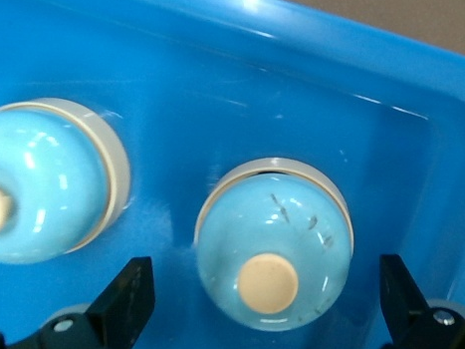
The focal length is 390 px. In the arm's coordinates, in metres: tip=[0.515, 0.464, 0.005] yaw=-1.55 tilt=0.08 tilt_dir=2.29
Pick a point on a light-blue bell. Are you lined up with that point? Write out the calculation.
Light-blue bell: at (52, 171)
Spot straight below the gripper: (266, 262)
Offset right in the picture ~ -0.069 m
Offset up in the picture ~ 0.048 m
Picture right, in the arm's axes = (cos(yaw), sin(yaw)) = (cos(-1.55), sin(-1.55)) = (0.021, -1.000)
Picture up, in the arm's axes = (-sin(yaw), cos(yaw)) = (1.000, 0.021)
Move = offset right * picture right + offset up * picture up = -0.069 * (0.021, -1.000) + 0.048 * (1.000, 0.021) = (0.047, 0.070) m
Goal = tip + move = (0.515, 0.464) + (0.047, 0.070) = (0.562, 0.534) m
Length of the move = sqrt(0.047**2 + 0.070**2) = 0.084 m
Lined up (within 0.02 m)? 0.084 >= 0.02, so no
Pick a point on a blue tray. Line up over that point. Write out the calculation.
Blue tray: at (213, 76)
Spot straight below the gripper: (266, 262)
Offset right in the picture ~ -0.020 m
Offset up in the picture ~ 0.078 m
Picture right, in the arm's axes = (cos(yaw), sin(yaw)) = (cos(-1.55), sin(-1.55)) = (0.021, -1.000)
Picture up, in the arm's axes = (-sin(yaw), cos(yaw)) = (1.000, 0.021)
Move = offset right * picture right + offset up * picture up = -0.020 * (0.021, -1.000) + 0.078 * (1.000, 0.021) = (0.078, 0.022) m
Goal = tip + move = (0.515, 0.464) + (0.078, 0.022) = (0.593, 0.486) m
Length of the move = sqrt(0.078**2 + 0.022**2) = 0.081 m
Lined up already (within 0.02 m)? 0.081 >= 0.02, so no
